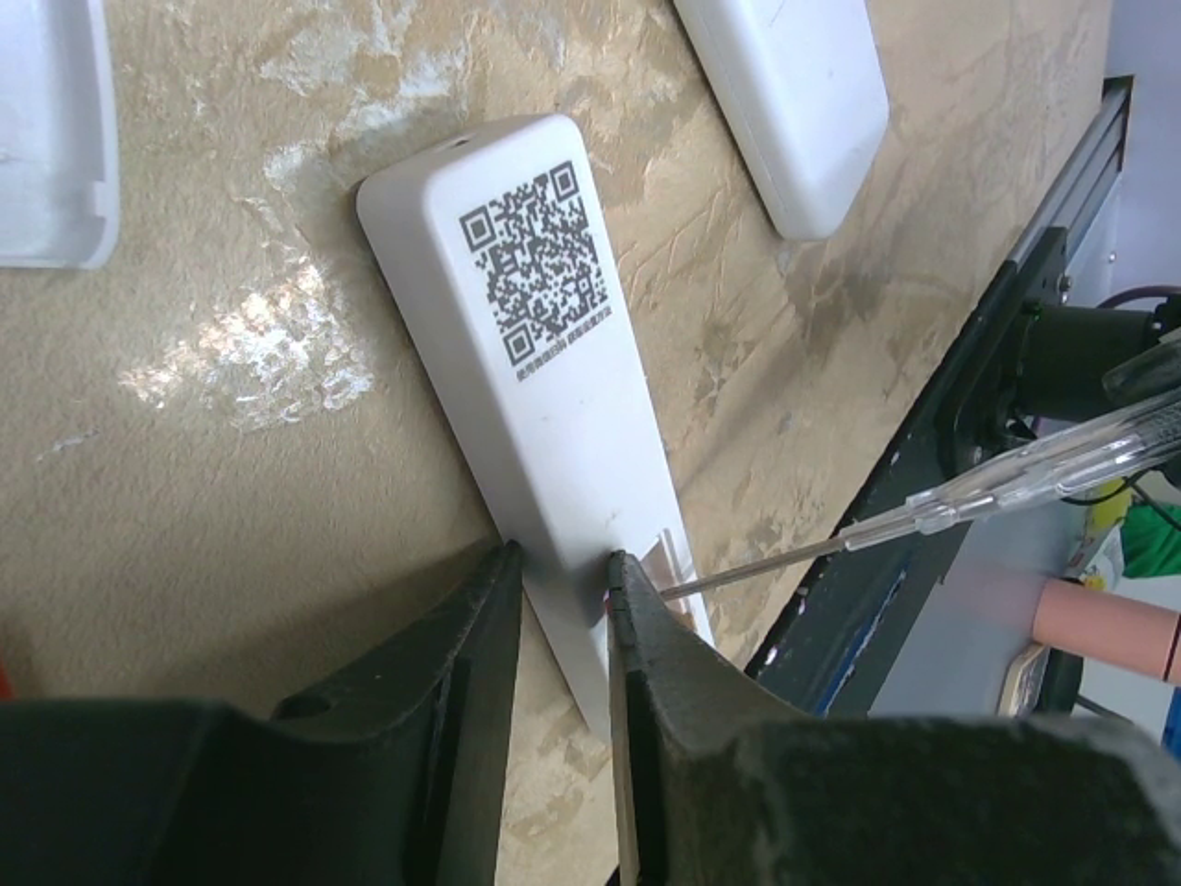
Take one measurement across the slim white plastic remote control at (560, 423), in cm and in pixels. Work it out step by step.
Actual size: about 3.7 cm
Edge pixels: (470, 464), (645, 386)
Size in the image = sqrt((645 - 470)^2 + (464 - 386)^2) = 192 px
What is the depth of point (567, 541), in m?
0.137
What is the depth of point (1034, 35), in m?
0.360
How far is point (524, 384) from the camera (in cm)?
12.0
